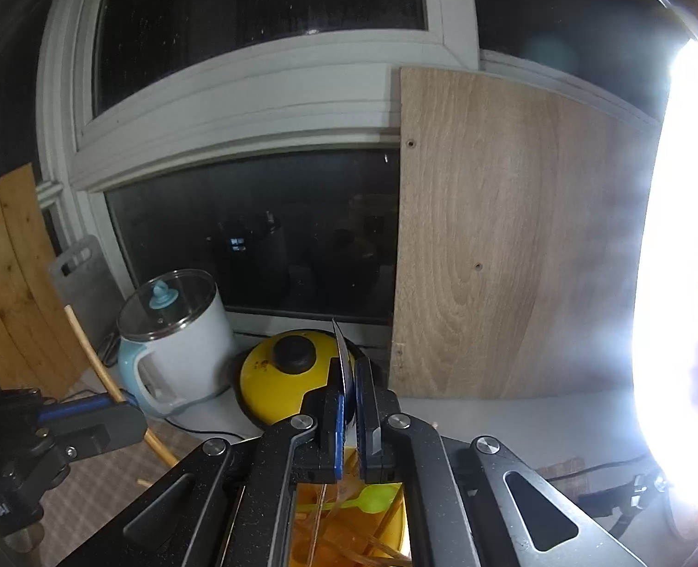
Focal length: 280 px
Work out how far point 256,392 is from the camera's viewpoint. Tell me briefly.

29.0 cm from the camera.

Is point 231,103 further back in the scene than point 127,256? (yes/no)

No

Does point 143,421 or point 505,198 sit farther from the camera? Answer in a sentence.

Point 505,198 is further.

